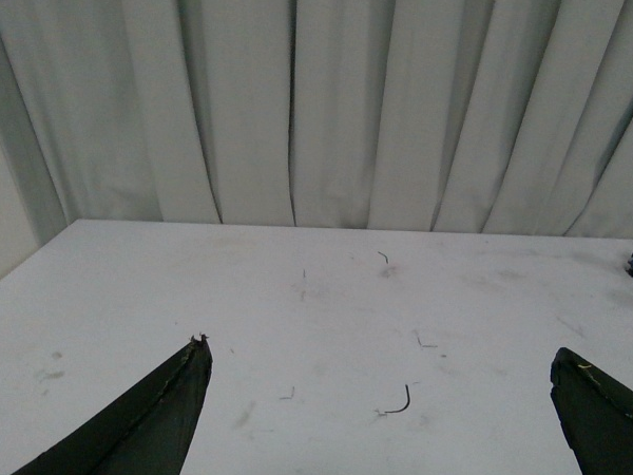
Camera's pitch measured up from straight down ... 61 deg
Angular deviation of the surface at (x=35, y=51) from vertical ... 6 deg
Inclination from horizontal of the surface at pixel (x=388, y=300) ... 0 deg
